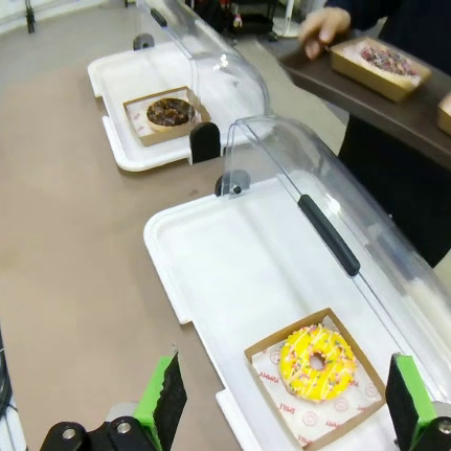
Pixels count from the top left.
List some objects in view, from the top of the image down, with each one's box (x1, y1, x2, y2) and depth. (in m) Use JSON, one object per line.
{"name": "white tray with clear lid", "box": [88, 0, 270, 172], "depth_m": 0.525}
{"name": "brown cardboard box", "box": [123, 87, 210, 146], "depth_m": 0.678}
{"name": "chocolate donut", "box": [146, 98, 193, 130], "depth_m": 0.667}
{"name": "yellow frosted donut", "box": [279, 324, 355, 402], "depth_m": 0.451}

